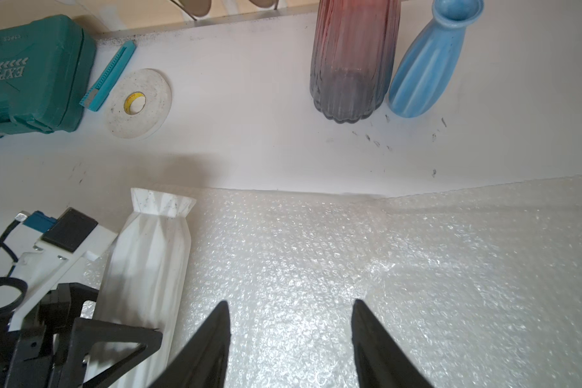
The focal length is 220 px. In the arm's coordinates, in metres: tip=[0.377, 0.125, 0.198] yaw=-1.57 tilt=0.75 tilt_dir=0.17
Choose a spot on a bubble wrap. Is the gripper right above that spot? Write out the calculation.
Bubble wrap: at (307, 269)
Going straight down, the gripper lands at: (309, 277)
Error right in the picture: about -0.002 m
Error up in the picture: about 0.009 m
Picture right, in the arm's axes = (cos(yaw), sin(yaw)) = (cos(-1.57), sin(-1.57)) = (0.001, -1.000)
Picture up, in the arm's axes = (-sin(yaw), cos(yaw)) = (1.000, 0.001)
Move = error right * picture right + error up * picture up = -0.002 * (0.001, -1.000) + 0.009 * (1.000, 0.001) = (0.009, 0.002) m
Target = tip + move = (0.377, 0.125) + (0.009, 0.002) = (0.386, 0.127) m
Distance to move = sqrt(0.009^2 + 0.002^2) = 0.009 m
Lined up (within 0.02 m)? 0.009 < 0.02, so yes
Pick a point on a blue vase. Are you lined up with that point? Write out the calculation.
Blue vase: at (425, 67)
Going straight down, the gripper lands at: (309, 277)
Error right in the picture: about 0.126 m
Error up in the picture: about 0.196 m
Picture right, in the arm's axes = (cos(yaw), sin(yaw)) = (cos(-1.57), sin(-1.57)) = (0.001, -1.000)
Picture up, in the arm's axes = (-sin(yaw), cos(yaw)) = (1.000, 0.001)
Move = error right * picture right + error up * picture up = 0.126 * (0.001, -1.000) + 0.196 * (1.000, 0.001) = (0.196, -0.126) m
Target = tip + move = (0.377, 0.125) + (0.196, -0.126) = (0.573, -0.001) m
Distance to move = sqrt(0.196^2 + (-0.126)^2) = 0.233 m
Lined up (within 0.02 m)? 0.233 >= 0.02, so no
